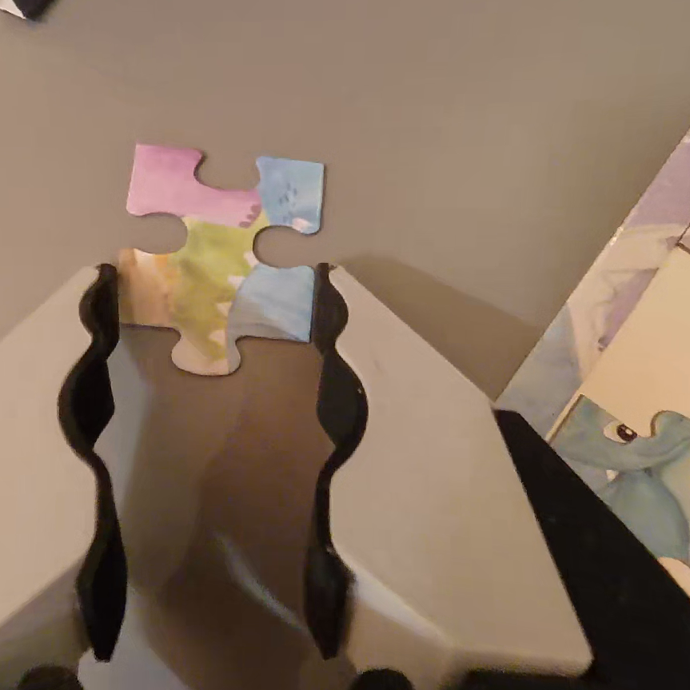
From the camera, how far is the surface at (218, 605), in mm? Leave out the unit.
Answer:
137
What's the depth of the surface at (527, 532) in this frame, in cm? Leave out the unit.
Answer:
8.2
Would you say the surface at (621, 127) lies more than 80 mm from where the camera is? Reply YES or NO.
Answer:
YES
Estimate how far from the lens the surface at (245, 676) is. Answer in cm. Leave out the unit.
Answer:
13.6
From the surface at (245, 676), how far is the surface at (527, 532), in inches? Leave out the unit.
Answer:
3.3
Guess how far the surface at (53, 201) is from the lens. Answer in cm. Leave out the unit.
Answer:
14.6
